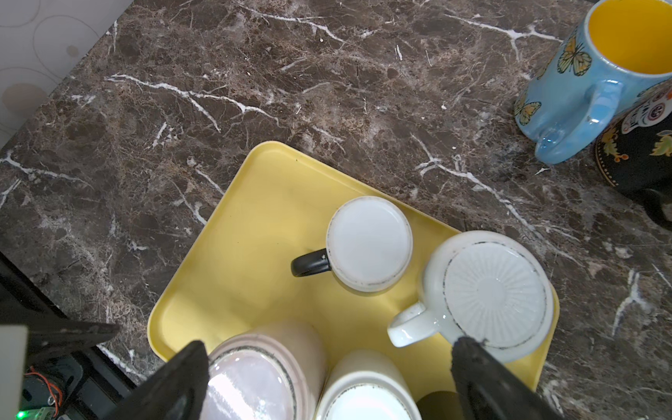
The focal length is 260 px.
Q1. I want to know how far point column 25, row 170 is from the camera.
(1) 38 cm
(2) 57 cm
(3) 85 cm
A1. (1) 38 cm

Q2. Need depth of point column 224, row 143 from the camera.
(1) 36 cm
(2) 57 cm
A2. (1) 36 cm

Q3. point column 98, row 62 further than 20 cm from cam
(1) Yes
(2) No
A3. (1) Yes

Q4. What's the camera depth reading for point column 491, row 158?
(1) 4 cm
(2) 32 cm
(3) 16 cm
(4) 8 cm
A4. (2) 32 cm

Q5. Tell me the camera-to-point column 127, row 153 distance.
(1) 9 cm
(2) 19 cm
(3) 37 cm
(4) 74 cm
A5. (3) 37 cm

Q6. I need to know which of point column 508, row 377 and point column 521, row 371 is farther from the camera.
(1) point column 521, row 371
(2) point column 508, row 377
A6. (1) point column 521, row 371

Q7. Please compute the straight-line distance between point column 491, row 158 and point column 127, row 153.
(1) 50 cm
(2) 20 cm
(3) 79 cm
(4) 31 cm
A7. (1) 50 cm

